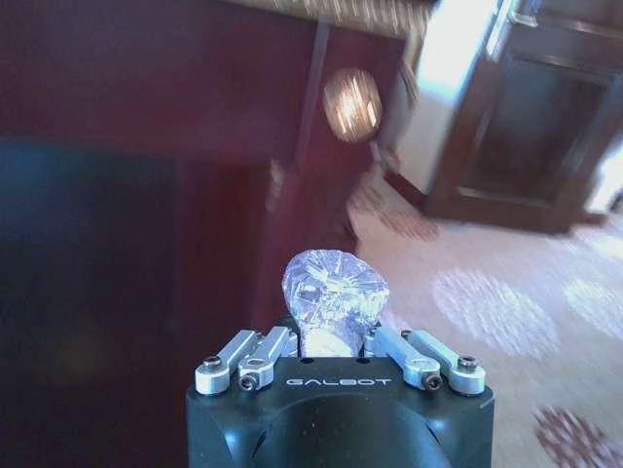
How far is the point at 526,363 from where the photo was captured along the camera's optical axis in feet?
3.721

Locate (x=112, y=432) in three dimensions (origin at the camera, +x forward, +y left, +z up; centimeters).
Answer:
(68.2, 35.2, -35.5)

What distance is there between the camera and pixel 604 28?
154.2 centimetres

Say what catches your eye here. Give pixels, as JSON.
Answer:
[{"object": "clear plastic bottle", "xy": [334, 296]}]

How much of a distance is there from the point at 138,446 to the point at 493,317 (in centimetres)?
114.1

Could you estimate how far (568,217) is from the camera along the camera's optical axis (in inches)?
78.77

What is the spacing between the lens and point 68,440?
2.157ft

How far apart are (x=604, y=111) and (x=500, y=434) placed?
1588mm

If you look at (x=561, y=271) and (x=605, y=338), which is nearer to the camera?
(x=605, y=338)

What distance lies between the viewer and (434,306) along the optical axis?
4.262 ft

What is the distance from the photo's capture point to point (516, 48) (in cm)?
156.6

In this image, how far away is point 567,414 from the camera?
3.249 feet

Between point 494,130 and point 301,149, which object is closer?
point 301,149

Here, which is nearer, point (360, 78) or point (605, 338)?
point (360, 78)

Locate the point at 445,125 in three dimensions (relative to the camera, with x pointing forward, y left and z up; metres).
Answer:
(1.825, -0.664, 0.532)

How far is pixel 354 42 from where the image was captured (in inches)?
10.67

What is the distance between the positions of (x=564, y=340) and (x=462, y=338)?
1.269ft

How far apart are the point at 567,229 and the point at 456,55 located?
1107 mm
